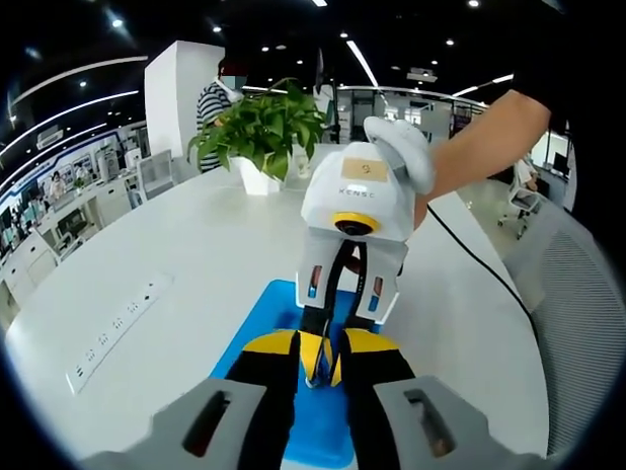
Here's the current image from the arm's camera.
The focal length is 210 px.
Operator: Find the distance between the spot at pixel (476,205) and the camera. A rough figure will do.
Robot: About 246cm.
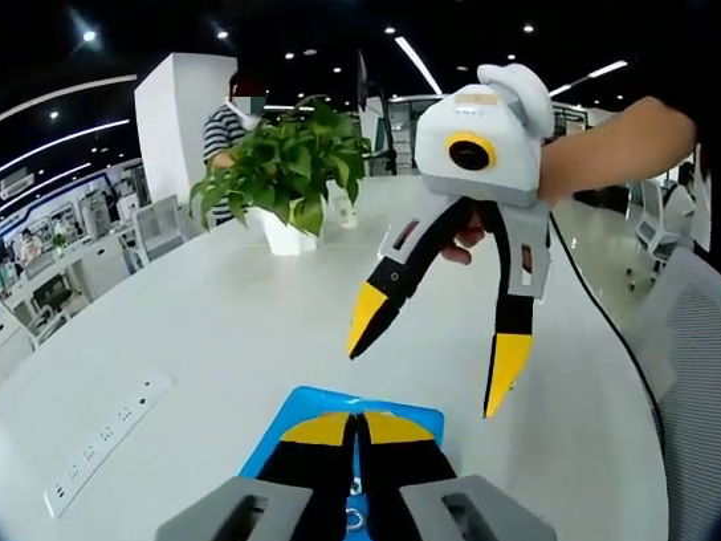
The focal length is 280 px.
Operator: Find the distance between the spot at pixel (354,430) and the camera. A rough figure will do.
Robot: About 10cm.
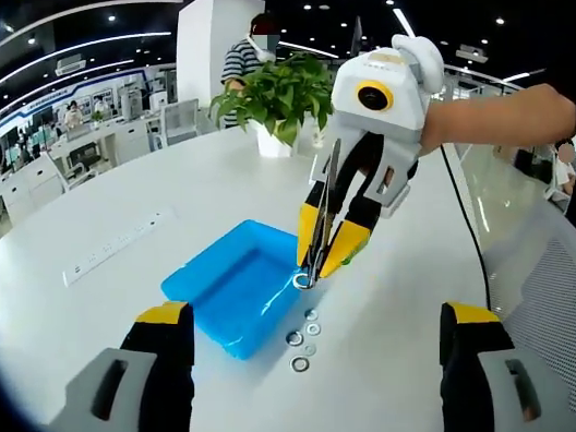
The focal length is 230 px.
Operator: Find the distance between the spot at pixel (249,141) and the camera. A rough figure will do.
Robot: About 94cm.
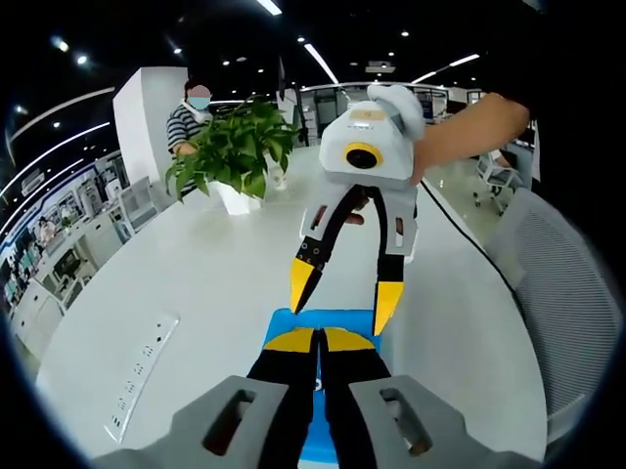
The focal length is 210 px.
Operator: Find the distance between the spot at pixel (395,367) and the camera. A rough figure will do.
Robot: About 19cm.
